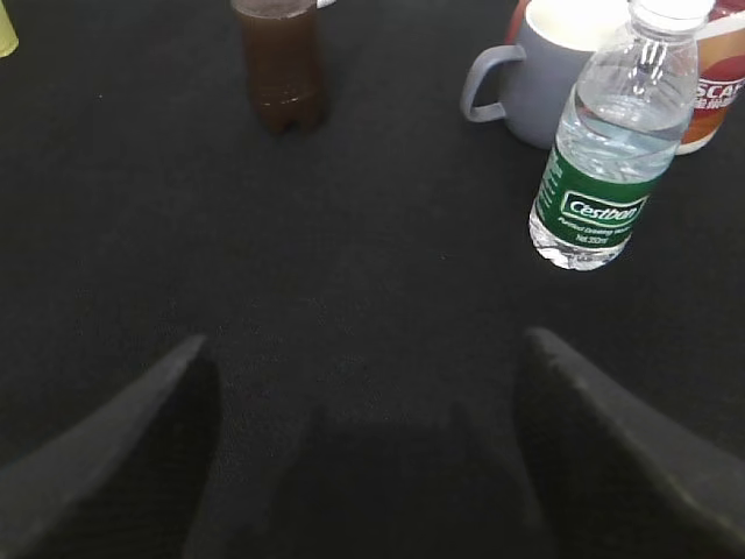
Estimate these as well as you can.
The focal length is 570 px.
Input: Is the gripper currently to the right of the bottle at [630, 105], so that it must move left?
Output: no
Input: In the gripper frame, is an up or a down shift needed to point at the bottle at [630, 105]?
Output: up
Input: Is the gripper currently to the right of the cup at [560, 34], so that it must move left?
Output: no
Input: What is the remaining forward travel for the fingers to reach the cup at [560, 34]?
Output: 27.1 centimeters
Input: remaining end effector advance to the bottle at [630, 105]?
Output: 17.2 centimeters
